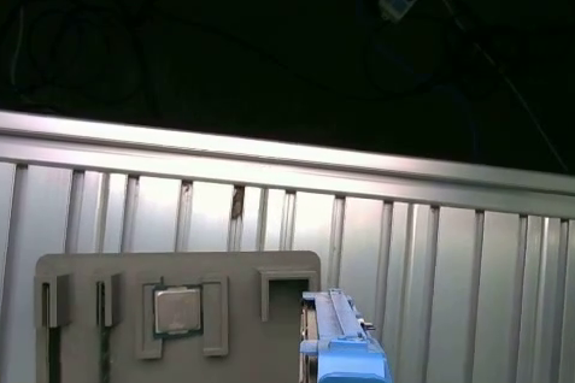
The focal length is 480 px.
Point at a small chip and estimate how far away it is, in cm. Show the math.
Pixel: (176, 302)
Endpoints: (177, 287), (177, 335)
Apparent span = 335 - 287 = 48 px
Physical span ≈ 3.5 cm
Depth = focal length × physical span / apparent span = 480 × 3.5 / 48 = 35.0 cm
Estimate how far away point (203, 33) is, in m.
1.170
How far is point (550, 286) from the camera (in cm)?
40.5
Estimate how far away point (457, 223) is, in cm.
39.4
